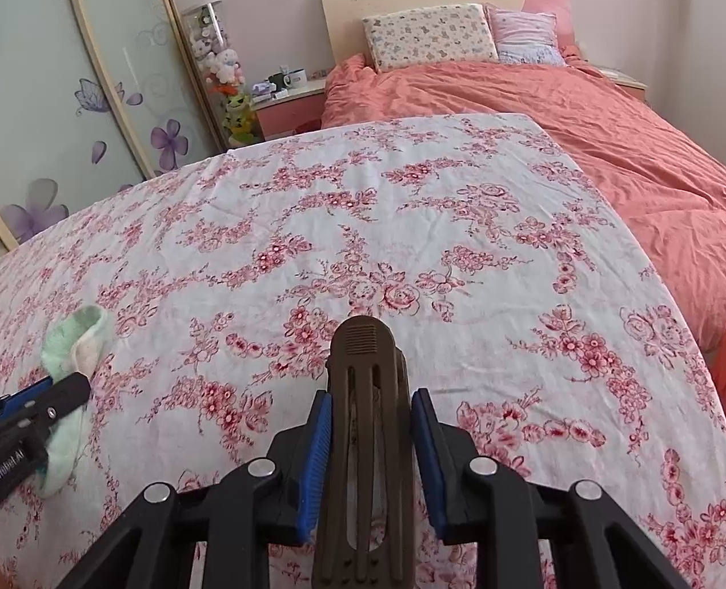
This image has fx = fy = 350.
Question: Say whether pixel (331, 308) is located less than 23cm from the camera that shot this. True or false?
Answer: true

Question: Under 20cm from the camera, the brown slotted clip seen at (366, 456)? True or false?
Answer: true

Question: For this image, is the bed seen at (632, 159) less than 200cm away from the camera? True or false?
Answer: true

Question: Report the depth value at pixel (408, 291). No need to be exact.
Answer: approximately 17cm

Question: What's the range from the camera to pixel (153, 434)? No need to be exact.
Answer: approximately 14cm

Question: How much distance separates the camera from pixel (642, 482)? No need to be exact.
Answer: approximately 9cm

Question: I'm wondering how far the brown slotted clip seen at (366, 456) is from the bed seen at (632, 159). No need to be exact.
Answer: approximately 106cm

